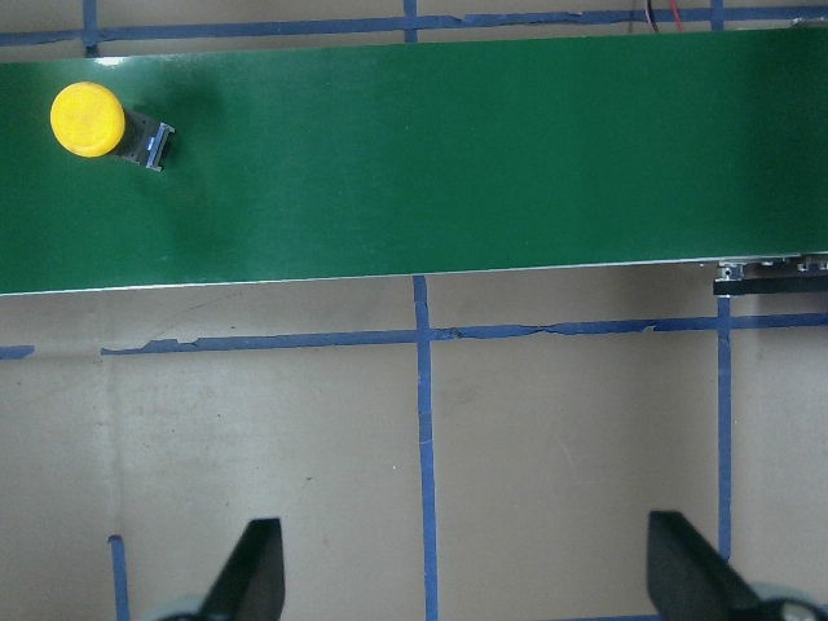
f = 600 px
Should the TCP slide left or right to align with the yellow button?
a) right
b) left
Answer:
b
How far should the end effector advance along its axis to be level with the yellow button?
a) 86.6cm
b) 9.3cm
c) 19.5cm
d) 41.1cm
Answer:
c
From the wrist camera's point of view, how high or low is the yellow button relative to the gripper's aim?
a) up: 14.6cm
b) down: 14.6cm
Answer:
a
